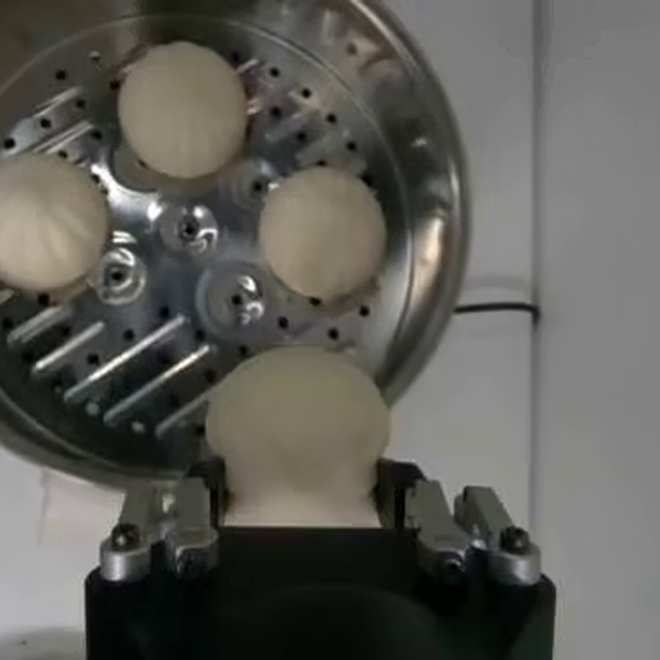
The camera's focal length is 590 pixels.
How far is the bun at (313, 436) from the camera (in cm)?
23.2
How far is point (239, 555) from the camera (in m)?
0.15
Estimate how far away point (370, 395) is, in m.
0.23
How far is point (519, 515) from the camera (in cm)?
49.9
